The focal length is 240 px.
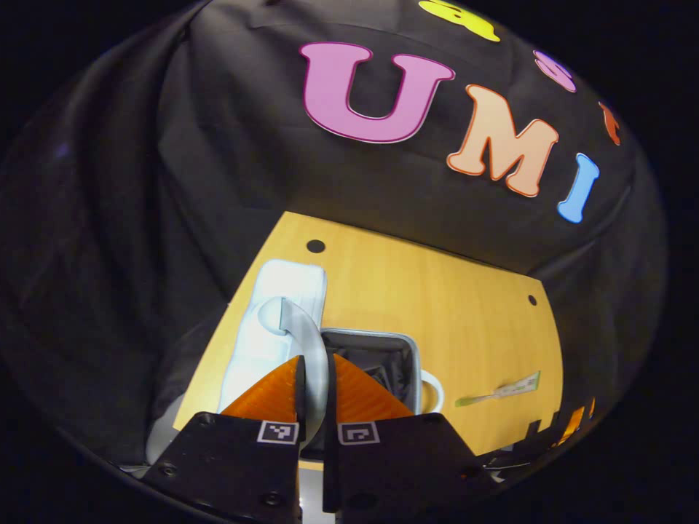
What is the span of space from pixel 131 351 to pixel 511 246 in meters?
1.397

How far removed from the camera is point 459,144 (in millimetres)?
468

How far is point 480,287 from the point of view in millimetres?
684

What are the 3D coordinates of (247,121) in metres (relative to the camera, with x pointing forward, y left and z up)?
(0.436, 0.236, 0.401)

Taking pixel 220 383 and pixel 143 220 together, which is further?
pixel 143 220

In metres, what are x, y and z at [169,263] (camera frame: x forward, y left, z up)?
(0.629, 0.618, -0.003)

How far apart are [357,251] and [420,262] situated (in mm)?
203

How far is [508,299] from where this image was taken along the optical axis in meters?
0.675

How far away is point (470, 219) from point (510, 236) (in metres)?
0.195

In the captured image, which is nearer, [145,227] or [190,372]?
[145,227]

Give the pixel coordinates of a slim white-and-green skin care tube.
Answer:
[499,391]

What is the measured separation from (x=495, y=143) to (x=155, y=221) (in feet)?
3.285

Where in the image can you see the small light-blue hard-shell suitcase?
[387, 361]

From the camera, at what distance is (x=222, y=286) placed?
986mm

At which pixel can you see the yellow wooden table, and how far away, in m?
[437, 291], 0.628 m

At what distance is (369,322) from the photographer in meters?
0.510

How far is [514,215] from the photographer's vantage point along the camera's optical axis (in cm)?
61.0

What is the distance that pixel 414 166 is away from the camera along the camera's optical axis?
536mm

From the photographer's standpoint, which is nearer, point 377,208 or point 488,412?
point 488,412

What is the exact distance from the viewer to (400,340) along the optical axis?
0.375 metres
